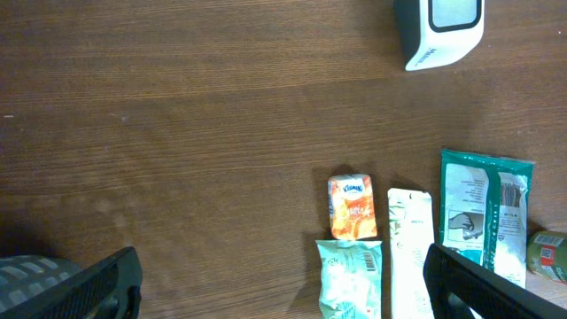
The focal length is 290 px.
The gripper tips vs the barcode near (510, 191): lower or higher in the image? lower
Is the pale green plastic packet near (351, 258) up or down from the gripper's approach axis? down
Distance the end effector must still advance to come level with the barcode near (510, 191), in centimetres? 26.4cm
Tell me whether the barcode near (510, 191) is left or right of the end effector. right
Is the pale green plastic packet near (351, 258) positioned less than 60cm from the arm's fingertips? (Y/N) Y
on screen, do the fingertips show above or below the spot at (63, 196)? below
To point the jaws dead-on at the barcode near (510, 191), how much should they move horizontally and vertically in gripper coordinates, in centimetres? right 31.2cm, down 14.0cm
